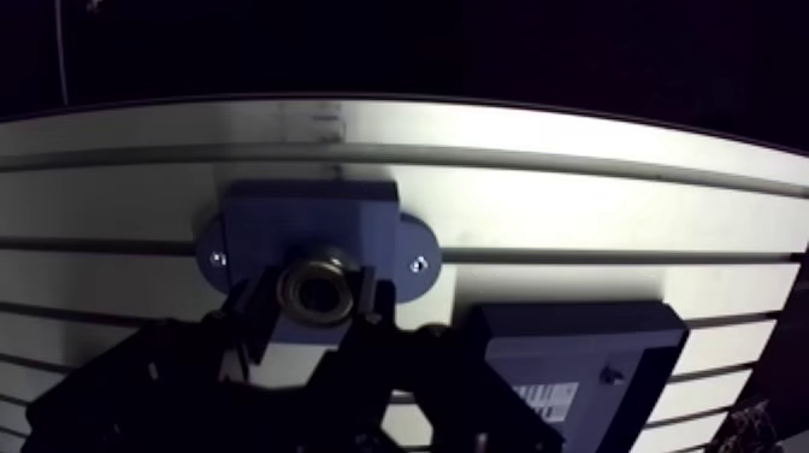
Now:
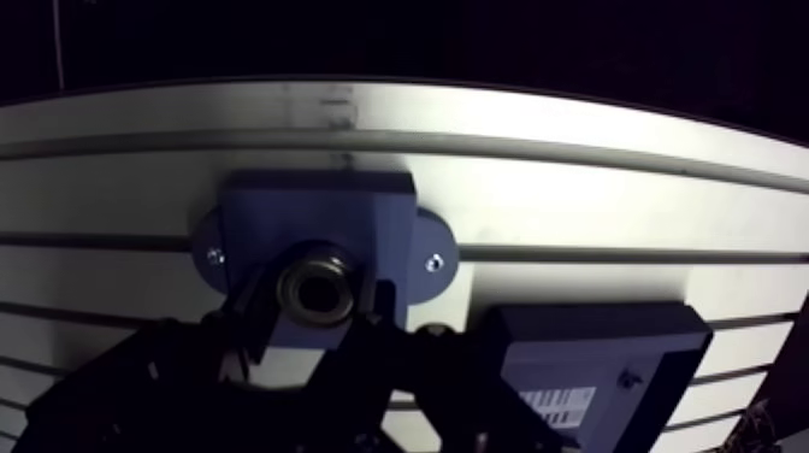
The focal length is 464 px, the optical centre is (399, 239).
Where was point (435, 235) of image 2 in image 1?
[418, 239]
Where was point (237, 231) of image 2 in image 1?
[237, 237]
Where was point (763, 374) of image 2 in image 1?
[748, 371]
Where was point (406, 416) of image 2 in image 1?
[402, 411]
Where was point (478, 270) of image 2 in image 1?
[461, 271]
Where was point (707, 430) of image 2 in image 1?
[690, 428]
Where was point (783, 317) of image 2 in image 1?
[765, 315]
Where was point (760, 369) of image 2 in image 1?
[744, 366]
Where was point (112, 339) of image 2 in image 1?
[116, 338]
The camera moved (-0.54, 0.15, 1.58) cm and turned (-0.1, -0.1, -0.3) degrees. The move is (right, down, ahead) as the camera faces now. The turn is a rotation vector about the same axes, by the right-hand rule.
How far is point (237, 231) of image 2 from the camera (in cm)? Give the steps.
In image 1: (237, 237)
Lens distortion: small
Without the rotation = (237, 237) rotated by (0.1, 0.1, 0.3) degrees = (238, 235)
Shift in y = 235 - 231 = 4 px, too small to triangulate
Depth ≈ 17.2 cm
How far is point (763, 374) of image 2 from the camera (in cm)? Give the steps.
In image 1: (748, 371)
Lens distortion: too large to triangulate
Depth ≈ 27.6 cm
